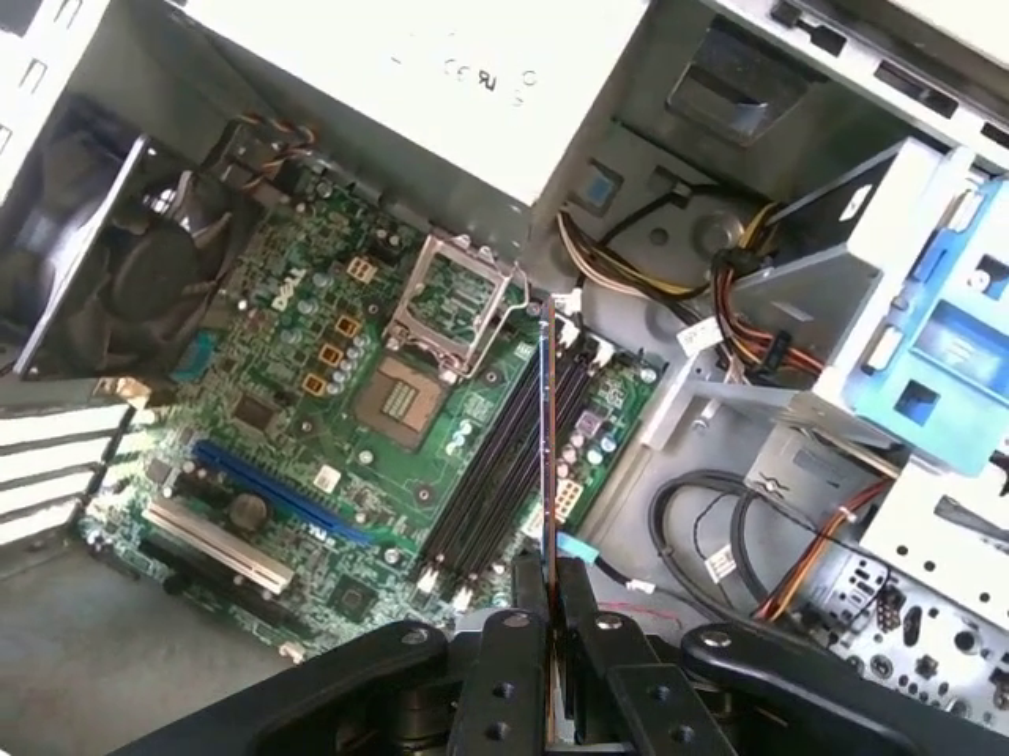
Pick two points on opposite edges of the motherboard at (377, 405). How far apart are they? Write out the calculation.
Actual size: about 24.9 cm
Edge pixels: (255, 634), (466, 240)
Apparent size = sqrt((466 - 255)^2 + (634 - 240)^2) = 447 px
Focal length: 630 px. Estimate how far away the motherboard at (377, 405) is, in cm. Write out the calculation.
Distance from the camera = focal length * actual size / apparent size = 630 * 24.9 / 447 = 35.1 cm
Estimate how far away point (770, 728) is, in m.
0.098
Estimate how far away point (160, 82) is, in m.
0.228
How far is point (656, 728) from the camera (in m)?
0.080
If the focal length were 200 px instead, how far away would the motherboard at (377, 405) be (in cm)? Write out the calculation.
Distance from the camera = focal length * actual size / apparent size = 200 * 24.9 / 447 = 11.1 cm
